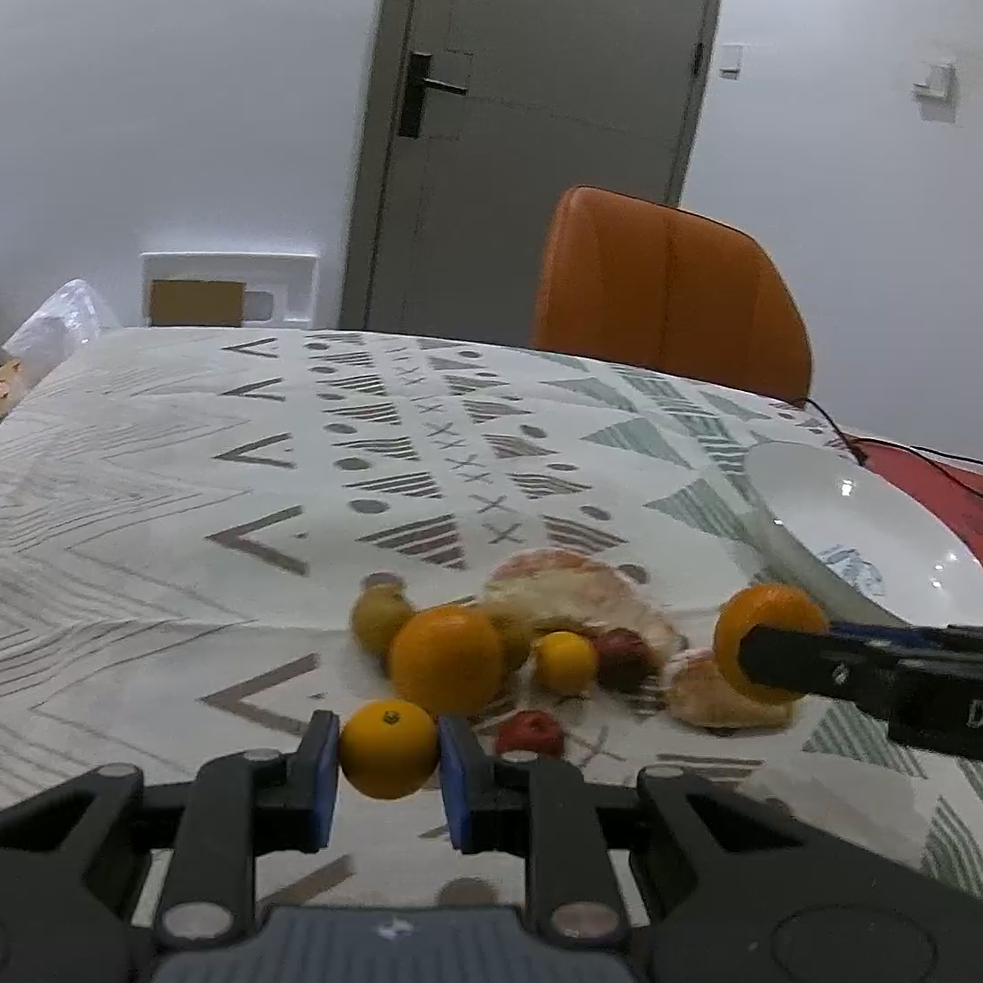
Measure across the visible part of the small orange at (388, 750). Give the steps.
True span ≈ 2.2 cm
Opposite edges: (388, 699), (388, 799)
Span in the image = 799 − 699 = 100 px
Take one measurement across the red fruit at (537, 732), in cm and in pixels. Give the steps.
True span ≈ 2.1 cm
Opposite edges: (498, 731), (563, 734)
Span in the image = √((563 − 498)² + (734 − 731)²) = 65 px
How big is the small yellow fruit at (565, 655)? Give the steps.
True span ≈ 2.4 cm
Opposite edges: (564, 695), (567, 632)
Span in the image = √((567 − 564)² + (695 − 632)²) = 63 px
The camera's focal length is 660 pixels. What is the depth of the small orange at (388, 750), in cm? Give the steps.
Distance = focal length × true span ÷ span in the image = 660 × 2.2 ÷ 100 = 14.5 cm
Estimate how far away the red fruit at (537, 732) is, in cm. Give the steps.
Distance = focal length × true span ÷ span in the image = 660 × 2.1 ÷ 65 = 21.3 cm
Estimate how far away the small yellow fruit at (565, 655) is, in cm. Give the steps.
Distance = focal length × true span ÷ span in the image = 660 × 2.4 ÷ 63 = 25.1 cm
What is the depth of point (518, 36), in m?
1.226
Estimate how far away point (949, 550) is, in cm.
34.1
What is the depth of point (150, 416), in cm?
37.5
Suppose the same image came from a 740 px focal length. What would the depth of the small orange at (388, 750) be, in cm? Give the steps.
Distance = focal length × true span ÷ span in the image = 740 × 2.2 ÷ 100 = 16.3 cm
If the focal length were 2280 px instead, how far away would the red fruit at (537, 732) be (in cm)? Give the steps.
Distance = focal length × true span ÷ span in the image = 2280 × 2.1 ÷ 65 = 73.7 cm
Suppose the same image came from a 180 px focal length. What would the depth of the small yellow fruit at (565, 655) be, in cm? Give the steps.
Distance = focal length × true span ÷ span in the image = 180 × 2.4 ÷ 63 = 6.9 cm
